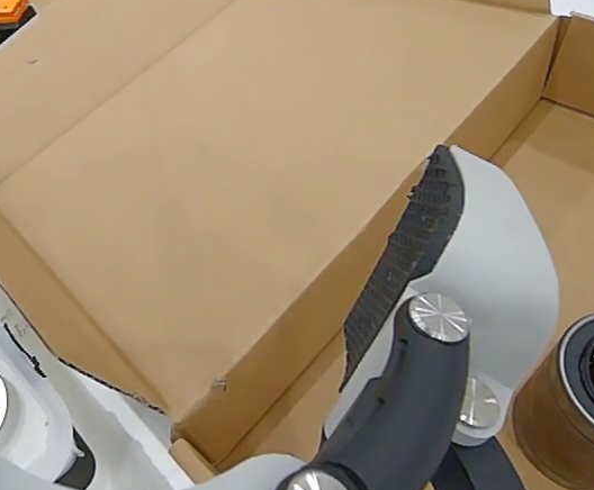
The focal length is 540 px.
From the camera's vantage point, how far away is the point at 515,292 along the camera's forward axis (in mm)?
91

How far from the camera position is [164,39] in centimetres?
39.4

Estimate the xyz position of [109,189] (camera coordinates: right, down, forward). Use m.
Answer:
(-0.114, -0.029, 0.314)

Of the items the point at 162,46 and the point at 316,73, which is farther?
the point at 162,46

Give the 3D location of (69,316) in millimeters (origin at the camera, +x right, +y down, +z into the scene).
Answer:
(-107, 37, 246)

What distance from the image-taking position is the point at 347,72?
1.124 ft

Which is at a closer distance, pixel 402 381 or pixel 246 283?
pixel 402 381

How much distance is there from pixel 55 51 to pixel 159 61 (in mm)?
86

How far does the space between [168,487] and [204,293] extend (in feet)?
0.311

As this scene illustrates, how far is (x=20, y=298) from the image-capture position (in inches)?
8.76

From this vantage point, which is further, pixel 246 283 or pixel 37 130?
pixel 37 130

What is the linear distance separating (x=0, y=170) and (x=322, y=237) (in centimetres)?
22.3

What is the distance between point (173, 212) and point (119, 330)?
0.233 ft

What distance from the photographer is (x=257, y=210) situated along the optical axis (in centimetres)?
28.9

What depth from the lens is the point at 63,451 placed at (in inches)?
11.04

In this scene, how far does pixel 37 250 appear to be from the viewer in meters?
0.295

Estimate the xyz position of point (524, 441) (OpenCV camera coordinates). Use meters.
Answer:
(0.093, 0.083, 0.276)

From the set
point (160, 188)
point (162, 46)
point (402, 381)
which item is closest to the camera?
point (402, 381)

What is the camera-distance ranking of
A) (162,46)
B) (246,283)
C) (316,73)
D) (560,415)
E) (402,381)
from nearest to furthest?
(402,381)
(560,415)
(246,283)
(316,73)
(162,46)

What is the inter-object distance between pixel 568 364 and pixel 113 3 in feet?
1.273

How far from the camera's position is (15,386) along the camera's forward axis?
11.90 inches

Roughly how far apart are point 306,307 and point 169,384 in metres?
0.071

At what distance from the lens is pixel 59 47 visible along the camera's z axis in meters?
0.385
